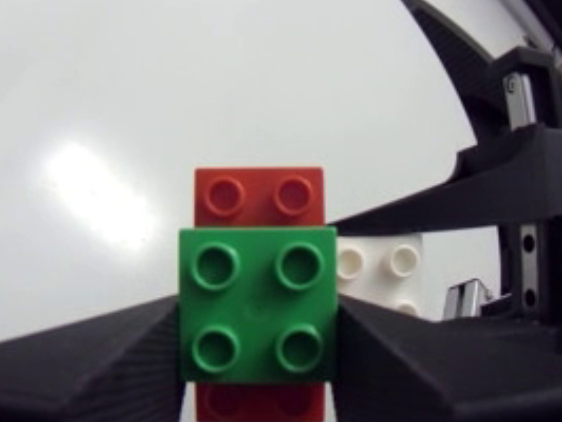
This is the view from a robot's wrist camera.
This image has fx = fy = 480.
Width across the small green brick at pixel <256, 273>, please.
I'd estimate 1.3 inches.

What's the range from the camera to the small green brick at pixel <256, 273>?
Estimated at 3.9 inches.

